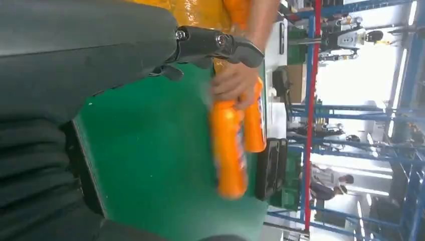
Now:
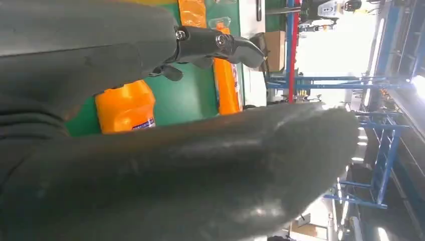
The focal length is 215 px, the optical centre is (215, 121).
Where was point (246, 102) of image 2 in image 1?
[268, 132]
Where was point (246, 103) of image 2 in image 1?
[269, 135]
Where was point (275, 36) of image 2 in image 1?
[297, 69]
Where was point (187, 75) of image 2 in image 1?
hidden
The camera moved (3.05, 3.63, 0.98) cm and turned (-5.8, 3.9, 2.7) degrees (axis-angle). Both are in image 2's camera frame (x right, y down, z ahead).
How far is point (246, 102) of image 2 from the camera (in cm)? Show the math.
In image 1: (268, 132)
Lens distortion: small
With the camera's turn undone = (268, 132) rotated by (5.8, -3.9, -2.7) degrees = (253, 108)
Disparity in x = 253 - 246 = 7 px, too small to triangulate
Depth ≈ 101.1 cm
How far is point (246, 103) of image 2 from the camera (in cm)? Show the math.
In image 1: (269, 135)
Lens distortion: small
With the camera's turn undone = (269, 135) rotated by (5.8, -3.9, -2.7) degrees = (254, 111)
Disparity in x = 254 - 246 = 8 px, too small to triangulate
Depth ≈ 102.4 cm
